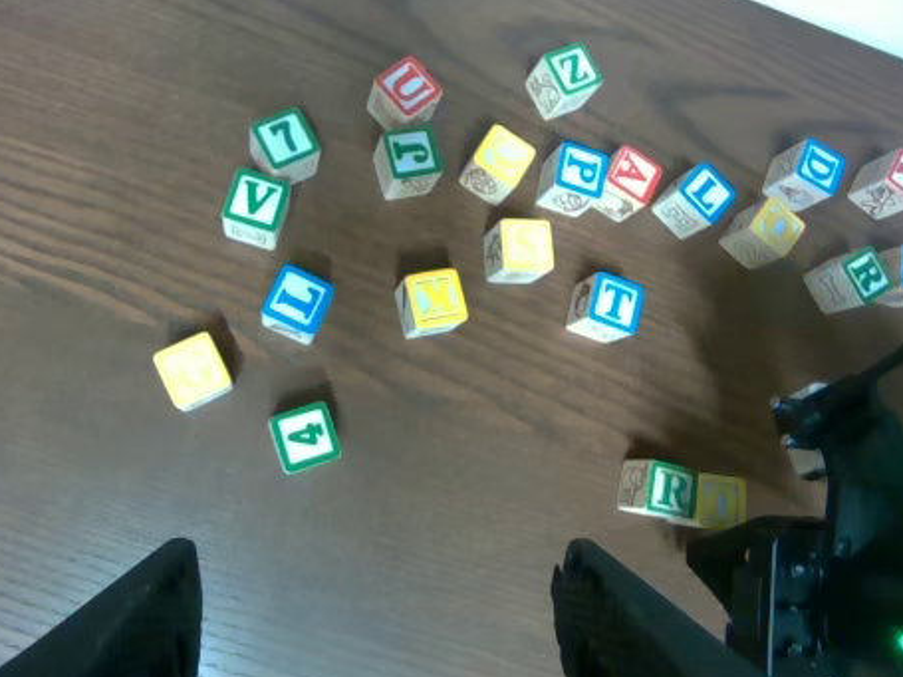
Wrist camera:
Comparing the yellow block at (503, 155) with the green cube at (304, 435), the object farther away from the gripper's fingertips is the yellow block.
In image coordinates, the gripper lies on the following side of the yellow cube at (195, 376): right.
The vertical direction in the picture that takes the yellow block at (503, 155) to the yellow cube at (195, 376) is down.
